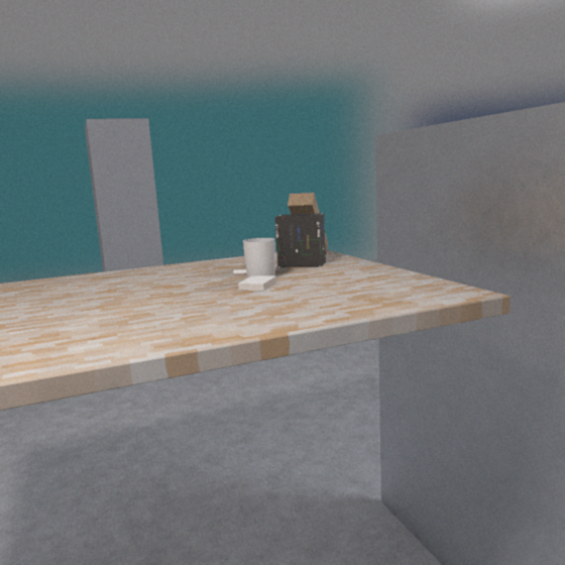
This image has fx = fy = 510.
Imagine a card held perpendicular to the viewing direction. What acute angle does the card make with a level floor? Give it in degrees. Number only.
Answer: 78
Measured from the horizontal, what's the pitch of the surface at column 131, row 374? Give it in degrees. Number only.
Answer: 90
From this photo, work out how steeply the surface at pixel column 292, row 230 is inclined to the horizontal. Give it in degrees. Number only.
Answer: 90
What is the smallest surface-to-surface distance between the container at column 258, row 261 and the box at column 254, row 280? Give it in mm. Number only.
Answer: 10
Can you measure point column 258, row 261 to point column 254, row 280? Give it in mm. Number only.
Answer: 64
